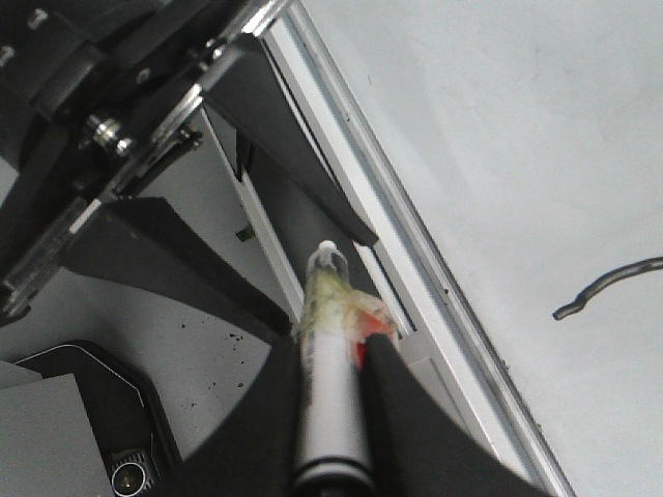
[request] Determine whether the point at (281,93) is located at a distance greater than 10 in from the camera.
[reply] no
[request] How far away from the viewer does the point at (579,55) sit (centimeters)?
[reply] 16.5 cm or so.
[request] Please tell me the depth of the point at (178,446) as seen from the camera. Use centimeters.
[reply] The point at (178,446) sits about 98.2 cm away.
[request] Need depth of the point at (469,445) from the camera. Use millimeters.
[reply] It's roughly 71 mm from the lens.
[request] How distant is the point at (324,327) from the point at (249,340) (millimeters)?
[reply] Estimated: 1001 mm.
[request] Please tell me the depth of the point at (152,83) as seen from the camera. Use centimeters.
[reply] Depth: 14.8 cm.
